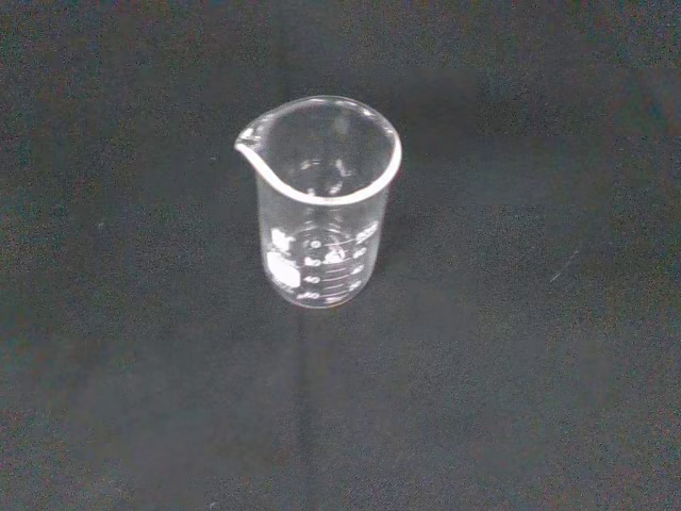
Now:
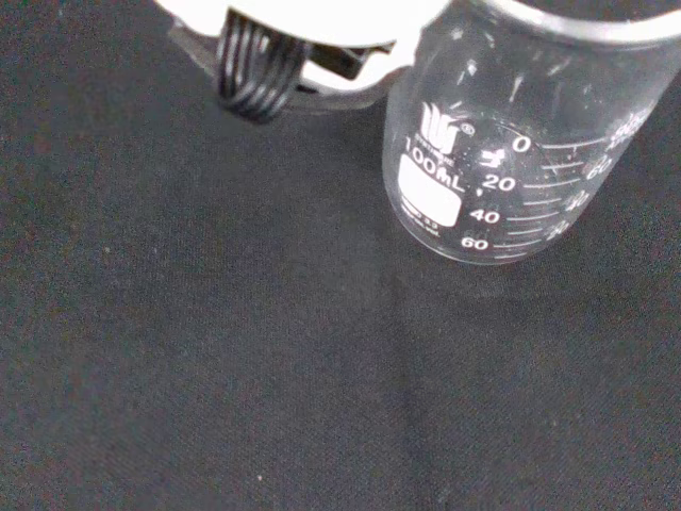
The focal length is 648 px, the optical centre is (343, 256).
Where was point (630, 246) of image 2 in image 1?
[474, 332]
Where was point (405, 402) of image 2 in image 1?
[312, 451]
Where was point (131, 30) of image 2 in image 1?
[145, 222]
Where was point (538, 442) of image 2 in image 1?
[396, 470]
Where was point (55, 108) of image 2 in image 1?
[101, 283]
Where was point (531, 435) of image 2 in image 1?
[391, 466]
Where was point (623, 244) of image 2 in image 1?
[469, 331]
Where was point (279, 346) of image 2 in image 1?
[235, 422]
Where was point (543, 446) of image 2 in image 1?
[398, 472]
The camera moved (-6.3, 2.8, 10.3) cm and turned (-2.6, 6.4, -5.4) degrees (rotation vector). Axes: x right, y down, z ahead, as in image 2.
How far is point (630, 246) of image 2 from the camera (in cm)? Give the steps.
Match in image 1: (474, 332)
Lens distortion: small
With the camera's turn undone = (474, 332) rotated by (2.6, -6.4, 5.4) degrees = (394, 310)
Parallax in x = 394 − 630 = -236 px
Pixels from centre = 394 − 343 = 51 px
Depth = (focal length × move right − pixels from centre × move ahead) / parallax = (648 × (-6.3) − 51 × 10.3) / (-236) = (-4082.4 − 525.3) / (-236) = -4607.7 / (-236) = 19.5 cm
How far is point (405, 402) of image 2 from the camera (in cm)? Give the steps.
Match in image 1: (312, 451)
Lens distortion: small
With the camera's turn undone = (312, 451) rotated by (2.6, -6.4, 5.4) degrees = (223, 415)
Parallax in x = 223 − 405 = -182 px
Pixels from centre = 223 − 343 = -120 px
Depth = (focal length × move right − pixels from centre × move ahead) / parallax = (648 × (-6.3) − (-120) × 10.3) / (-182) = (-4082.4 − (-1236)) / (-182) = -2846.4 / (-182) = 15.6 cm
